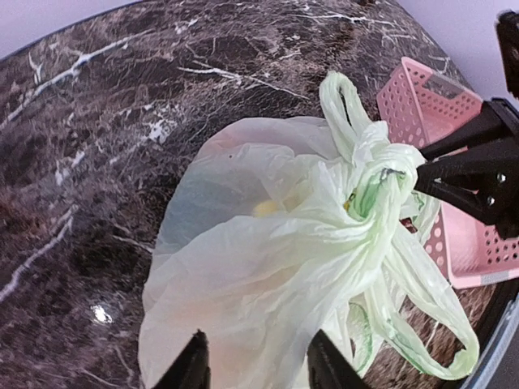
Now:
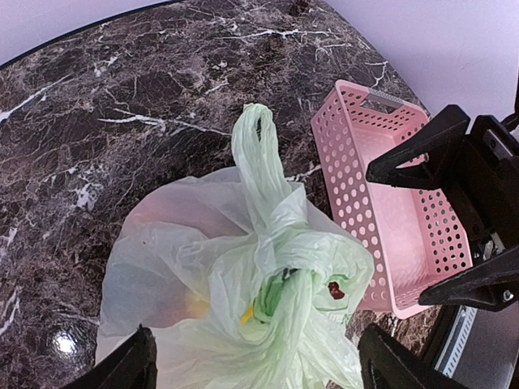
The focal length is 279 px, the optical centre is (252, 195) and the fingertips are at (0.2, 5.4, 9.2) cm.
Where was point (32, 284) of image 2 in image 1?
[89, 204]
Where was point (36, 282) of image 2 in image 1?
[93, 202]
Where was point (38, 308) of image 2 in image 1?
[90, 228]
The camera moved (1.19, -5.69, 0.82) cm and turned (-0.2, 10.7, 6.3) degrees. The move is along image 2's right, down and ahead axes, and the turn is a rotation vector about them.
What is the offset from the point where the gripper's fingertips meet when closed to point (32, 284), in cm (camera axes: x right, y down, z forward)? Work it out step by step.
In image 1: (89, 204)
Lens distortion: too large to triangulate
Estimated depth: about 19.8 cm
Right of the camera: about -21.0 cm
Down from the camera: about 8.5 cm
From the fingertips = (right, down, depth) - fingertips = (-21.0, 8.5, 19.8) - (0.2, 5.4, 9.2) = (-21.2, 3.1, 10.6) cm
If I closed now, would that point be between the fingertips? no
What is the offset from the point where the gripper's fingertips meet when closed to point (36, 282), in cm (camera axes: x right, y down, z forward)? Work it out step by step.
In image 1: (93, 202)
Lens distortion: too large to triangulate
Estimated depth: about 20.0 cm
Right of the camera: about -20.6 cm
Down from the camera: about 8.3 cm
From the fingertips = (right, down, depth) - fingertips = (-20.6, 8.3, 20.0) - (0.2, 5.4, 9.2) = (-20.8, 2.9, 10.8) cm
If I closed now, would that point be between the fingertips? no
